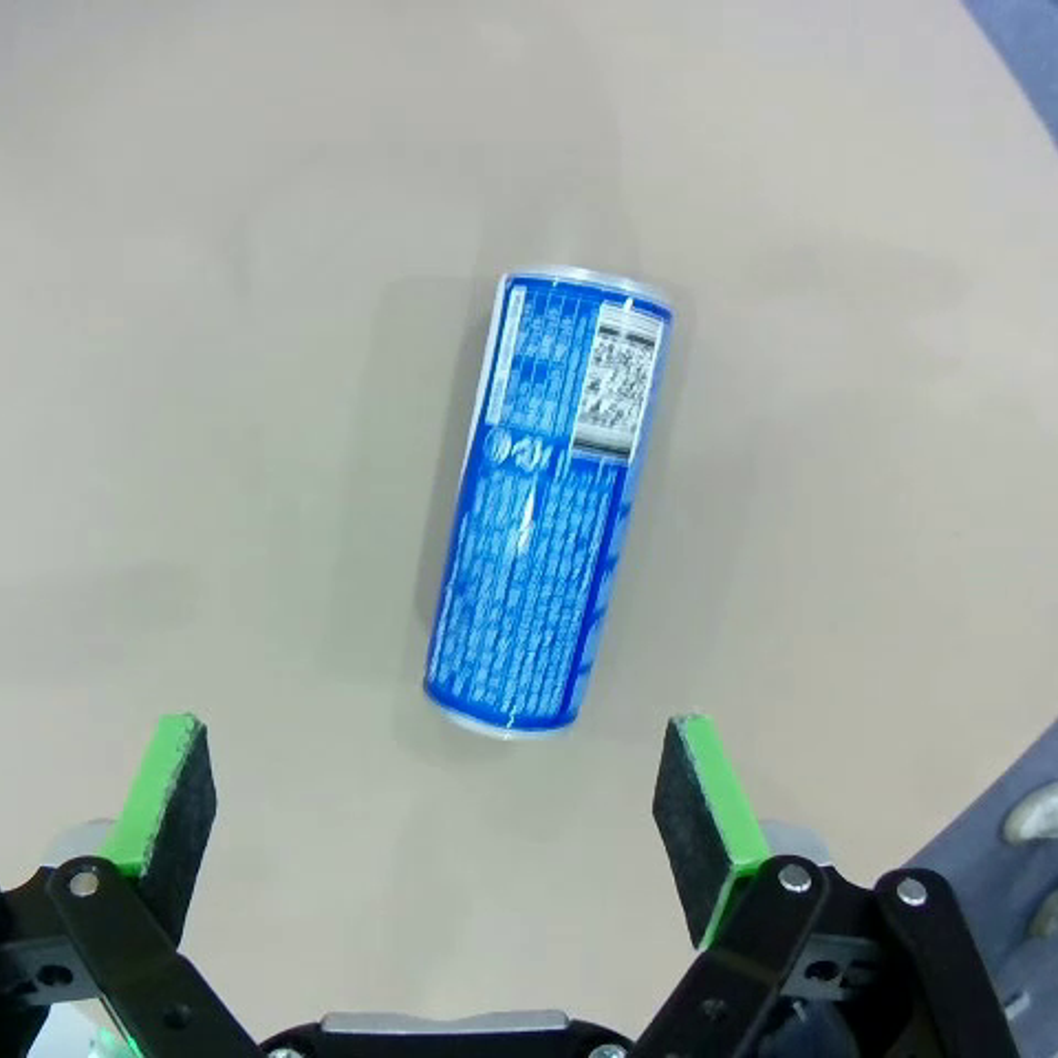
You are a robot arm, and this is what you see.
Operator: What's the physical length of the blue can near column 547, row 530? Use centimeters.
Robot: close to 13.5 cm
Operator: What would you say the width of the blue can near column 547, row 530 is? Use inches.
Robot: Around 2.0 in, I'd say.
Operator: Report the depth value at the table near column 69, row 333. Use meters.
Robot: Roughly 0.255 m.
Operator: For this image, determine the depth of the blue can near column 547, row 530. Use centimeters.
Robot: About 22.2 cm.
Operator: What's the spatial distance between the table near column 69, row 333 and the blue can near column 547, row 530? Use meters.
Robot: Somewhere around 0.180 m.
